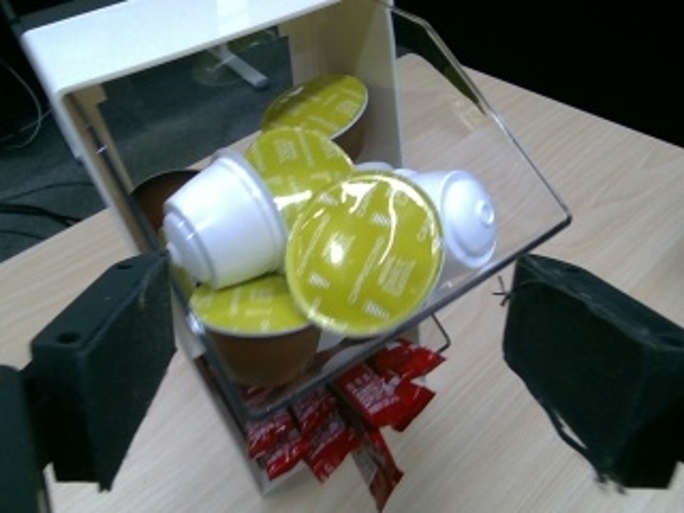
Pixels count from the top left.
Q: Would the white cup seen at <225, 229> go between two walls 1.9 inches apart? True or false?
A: true
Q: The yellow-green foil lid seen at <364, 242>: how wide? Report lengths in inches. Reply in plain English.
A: The physical width of the yellow-green foil lid seen at <364, 242> comes out to 2.0 inches.
